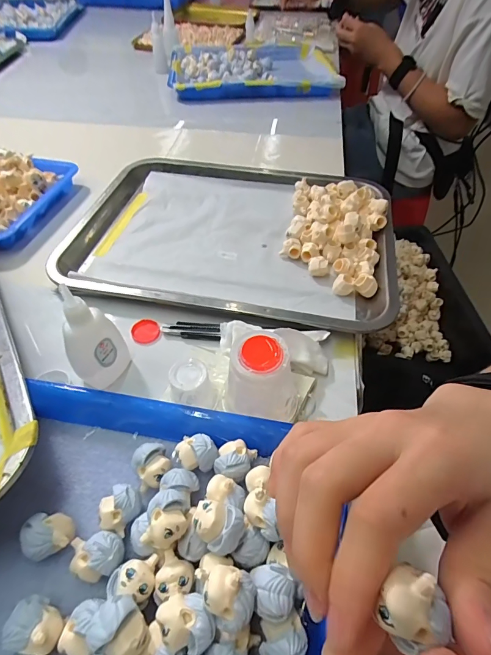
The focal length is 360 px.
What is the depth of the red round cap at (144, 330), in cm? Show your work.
Opposite edges: (130, 332), (161, 332)
Physical size ≈ 2.8 cm
Size in the image = 161 - 130 = 31 px
Distance from the camera = focal length × physical size / size in the image = 360 × 2.8 / 31 = 32.5 cm
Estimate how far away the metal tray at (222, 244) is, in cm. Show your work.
Opposite edges: (48, 258), (398, 304)
Physical size ≈ 40.1 cm
Size in the image = √((398 - 48)² + (304 - 258)²) = 353 px
Distance from the camera = focal length × physical size / size in the image = 360 × 40.1 / 353 = 40.9 cm
